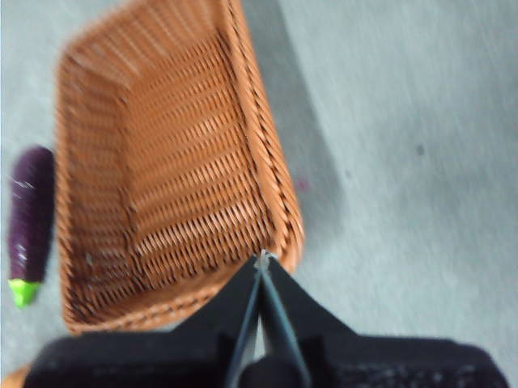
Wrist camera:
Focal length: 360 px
(1) Mirror this picture across its vertical midline: is the eggplant now left or right of centre?
(a) left (b) right
Solution: b
(2) Because of the basket @ <175, 189>, which side of the frame is the safe lane, left or right?
(a) right (b) left
Solution: a
(3) If this photo were printed and then turned round through a half circle, which side would the basket @ <175, 189> be on, right or left?
(a) left (b) right
Solution: b
(4) Does moving the eggplant to the image centre require increasing its x-coordinate?
(a) no (b) yes
Solution: b
